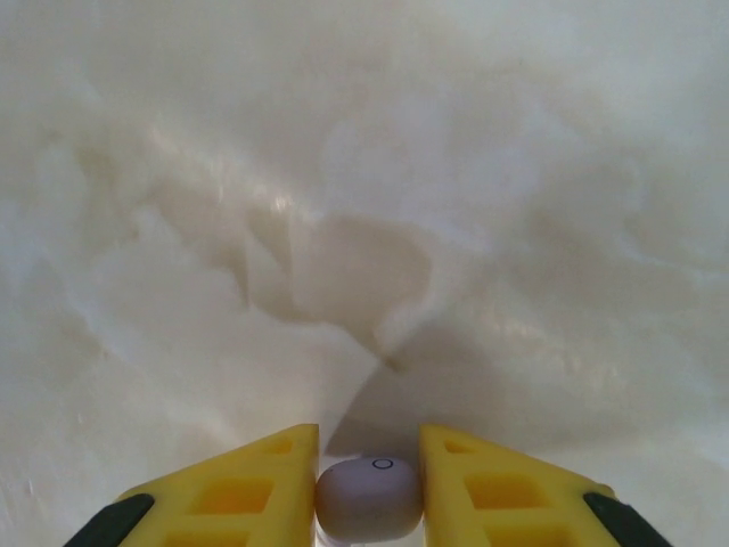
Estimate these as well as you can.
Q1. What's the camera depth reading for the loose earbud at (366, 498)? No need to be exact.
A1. Around 8 cm.

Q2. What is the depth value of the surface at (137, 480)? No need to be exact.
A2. Around 10 cm.

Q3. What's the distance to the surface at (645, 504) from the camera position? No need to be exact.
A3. Around 10 cm.

